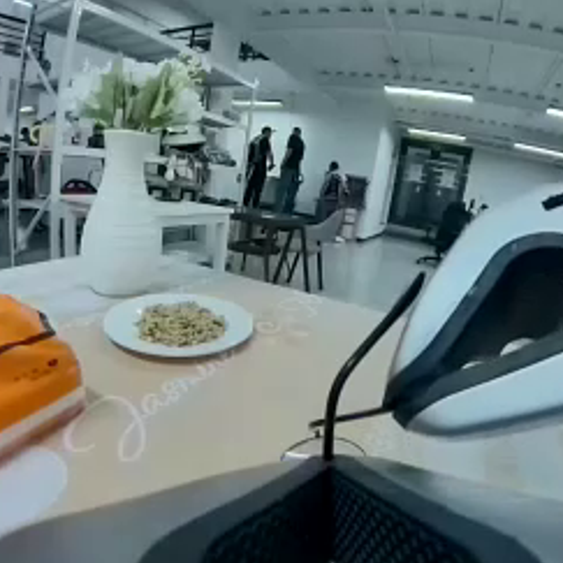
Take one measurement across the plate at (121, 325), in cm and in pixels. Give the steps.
Physical size ≈ 15.2 cm
Edge pixels: (103, 325), (253, 325)
Size in the image = 253 − 103 = 150 px
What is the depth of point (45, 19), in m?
1.47
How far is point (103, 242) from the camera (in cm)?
37.3
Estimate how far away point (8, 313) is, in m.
0.16
